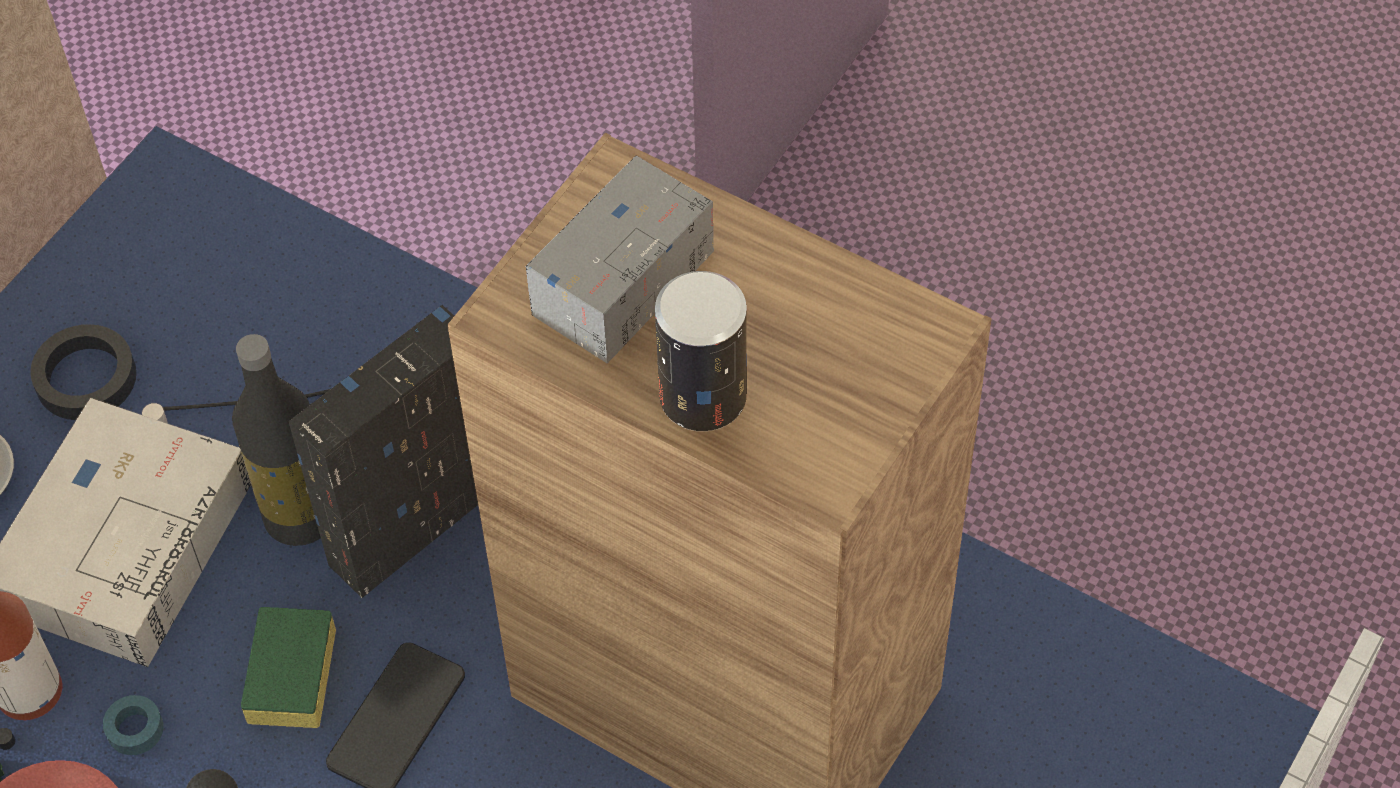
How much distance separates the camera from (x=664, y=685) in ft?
7.447

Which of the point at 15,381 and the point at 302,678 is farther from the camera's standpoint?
the point at 15,381

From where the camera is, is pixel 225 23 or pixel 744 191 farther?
pixel 225 23

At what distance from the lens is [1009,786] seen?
96.14 inches

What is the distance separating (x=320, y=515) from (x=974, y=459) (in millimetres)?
1383

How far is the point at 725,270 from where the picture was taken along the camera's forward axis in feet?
6.582

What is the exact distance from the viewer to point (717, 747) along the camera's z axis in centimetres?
230.9

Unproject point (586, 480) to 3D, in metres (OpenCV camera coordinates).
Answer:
(-0.091, 0.069, 2.044)

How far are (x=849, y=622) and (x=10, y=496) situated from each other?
1.039 m

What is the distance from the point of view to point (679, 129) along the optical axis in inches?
156.83

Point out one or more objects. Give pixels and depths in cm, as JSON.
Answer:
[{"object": "can", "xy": [701, 350], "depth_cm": 182.9}, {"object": "box", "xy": [121, 529], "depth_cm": 253.9}]

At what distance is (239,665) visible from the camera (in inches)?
99.48

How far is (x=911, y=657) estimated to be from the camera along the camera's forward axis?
7.550ft

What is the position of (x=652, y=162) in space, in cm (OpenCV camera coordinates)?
(-3.8, -18.7, 206.7)

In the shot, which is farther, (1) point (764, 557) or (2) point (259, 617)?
(2) point (259, 617)

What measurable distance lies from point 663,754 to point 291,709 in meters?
0.365

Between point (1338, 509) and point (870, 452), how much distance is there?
184.7cm

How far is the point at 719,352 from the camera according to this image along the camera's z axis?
1836mm
